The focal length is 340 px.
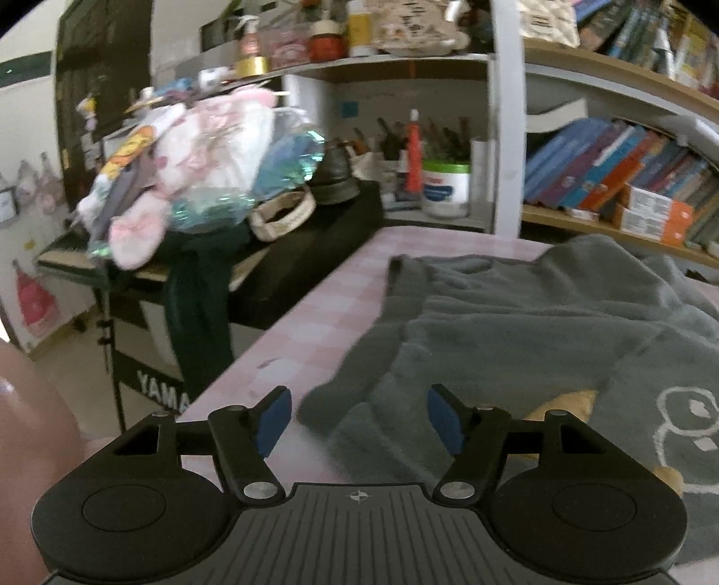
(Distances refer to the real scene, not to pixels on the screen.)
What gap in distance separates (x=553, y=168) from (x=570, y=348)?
0.426m

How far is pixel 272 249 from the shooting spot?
0.385 m

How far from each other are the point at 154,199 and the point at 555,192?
61.2cm

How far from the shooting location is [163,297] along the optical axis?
1.121ft

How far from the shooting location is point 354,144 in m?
0.678

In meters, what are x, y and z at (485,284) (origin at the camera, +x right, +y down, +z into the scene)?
(0.116, -0.025, 0.297)

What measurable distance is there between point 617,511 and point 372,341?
185 millimetres

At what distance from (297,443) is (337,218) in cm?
32.0

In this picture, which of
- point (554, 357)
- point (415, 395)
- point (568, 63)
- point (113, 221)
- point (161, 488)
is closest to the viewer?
point (161, 488)

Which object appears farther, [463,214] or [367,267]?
[463,214]

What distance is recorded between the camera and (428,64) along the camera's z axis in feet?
1.603

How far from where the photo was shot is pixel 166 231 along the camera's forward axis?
33.3 centimetres

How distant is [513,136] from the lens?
1.334 feet

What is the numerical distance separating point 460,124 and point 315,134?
1.192 feet

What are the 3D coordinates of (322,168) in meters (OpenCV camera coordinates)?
(-0.053, -0.197, 0.434)

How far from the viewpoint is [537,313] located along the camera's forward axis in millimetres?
230

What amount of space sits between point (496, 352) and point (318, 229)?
279 millimetres

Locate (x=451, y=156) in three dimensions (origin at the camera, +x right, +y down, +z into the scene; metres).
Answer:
(0.184, -0.314, 0.615)

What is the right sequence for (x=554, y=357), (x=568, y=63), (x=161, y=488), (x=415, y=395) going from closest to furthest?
(x=161, y=488) → (x=415, y=395) → (x=554, y=357) → (x=568, y=63)

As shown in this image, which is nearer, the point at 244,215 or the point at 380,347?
the point at 380,347

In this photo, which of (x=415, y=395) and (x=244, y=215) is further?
(x=244, y=215)

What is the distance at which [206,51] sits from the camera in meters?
0.715

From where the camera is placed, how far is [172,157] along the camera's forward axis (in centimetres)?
33.7
